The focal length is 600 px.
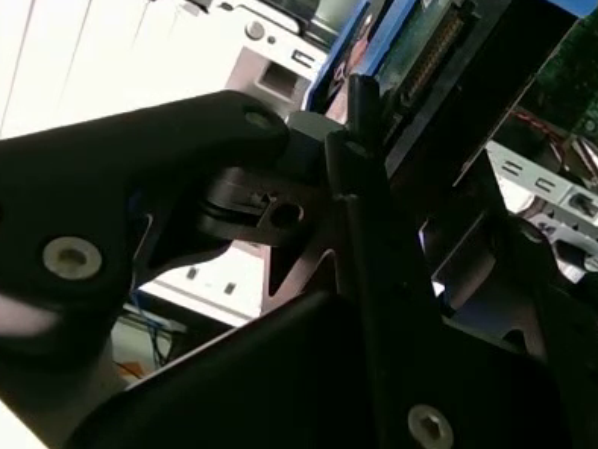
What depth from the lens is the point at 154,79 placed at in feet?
1.636

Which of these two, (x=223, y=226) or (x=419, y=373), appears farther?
(x=223, y=226)

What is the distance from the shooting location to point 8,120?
53.9cm

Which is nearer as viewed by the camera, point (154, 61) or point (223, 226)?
point (223, 226)

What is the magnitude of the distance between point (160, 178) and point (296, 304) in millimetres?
28

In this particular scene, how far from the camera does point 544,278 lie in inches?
4.27

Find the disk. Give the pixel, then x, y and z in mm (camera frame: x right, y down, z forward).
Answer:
[465,32], at (35, -40, 120)

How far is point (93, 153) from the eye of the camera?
88 millimetres

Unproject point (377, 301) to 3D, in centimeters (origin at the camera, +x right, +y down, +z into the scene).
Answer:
(1.0, 1.0, 8.0)

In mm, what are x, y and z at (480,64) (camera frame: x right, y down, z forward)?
(38, -33, 120)

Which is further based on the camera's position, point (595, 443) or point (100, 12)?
point (100, 12)

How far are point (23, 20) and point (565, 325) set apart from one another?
501mm

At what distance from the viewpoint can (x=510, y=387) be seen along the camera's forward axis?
8.3 cm

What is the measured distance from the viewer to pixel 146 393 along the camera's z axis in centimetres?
6.7

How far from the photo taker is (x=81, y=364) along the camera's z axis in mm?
75

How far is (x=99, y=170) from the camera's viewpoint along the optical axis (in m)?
0.086

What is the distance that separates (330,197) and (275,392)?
42 mm

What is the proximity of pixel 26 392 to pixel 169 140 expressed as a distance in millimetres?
41
